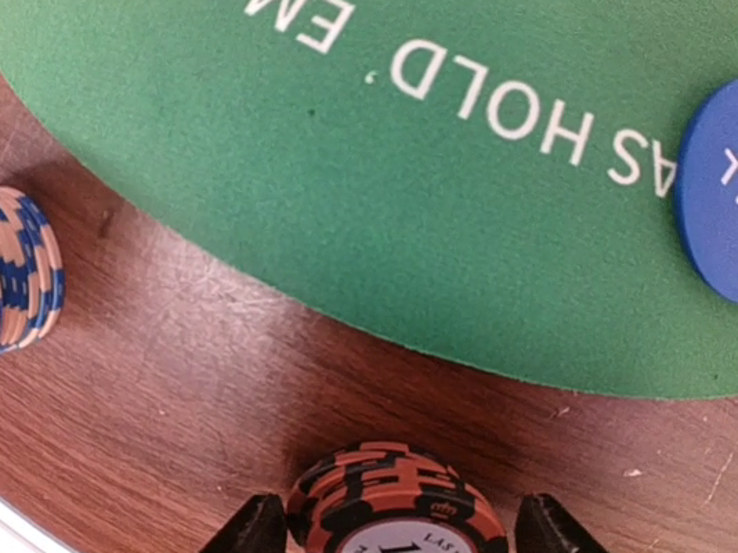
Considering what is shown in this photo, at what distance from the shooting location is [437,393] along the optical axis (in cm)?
9.4

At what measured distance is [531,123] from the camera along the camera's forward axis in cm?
7.7

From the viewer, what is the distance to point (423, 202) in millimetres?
82

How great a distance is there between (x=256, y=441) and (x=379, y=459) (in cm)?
3.0

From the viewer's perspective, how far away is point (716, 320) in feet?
0.272

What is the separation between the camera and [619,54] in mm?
72

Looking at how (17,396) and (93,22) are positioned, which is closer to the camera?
(93,22)

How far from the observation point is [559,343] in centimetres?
8.7

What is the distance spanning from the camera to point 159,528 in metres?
0.112

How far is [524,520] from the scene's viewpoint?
8.3cm

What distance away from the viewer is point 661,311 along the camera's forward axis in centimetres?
8.3

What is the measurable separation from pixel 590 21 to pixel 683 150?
30mm

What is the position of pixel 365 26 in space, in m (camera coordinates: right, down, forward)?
(-0.001, -0.044, 0.075)

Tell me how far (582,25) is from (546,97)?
1.6cm

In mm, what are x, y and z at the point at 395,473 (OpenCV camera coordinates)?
(5, 37, 83)

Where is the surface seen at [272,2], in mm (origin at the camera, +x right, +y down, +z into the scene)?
(-18, -50, 74)

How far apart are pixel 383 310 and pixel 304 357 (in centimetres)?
2.0

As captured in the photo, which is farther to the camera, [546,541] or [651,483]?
[651,483]

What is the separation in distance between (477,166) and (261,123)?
39 mm

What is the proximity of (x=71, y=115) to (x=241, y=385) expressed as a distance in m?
0.069
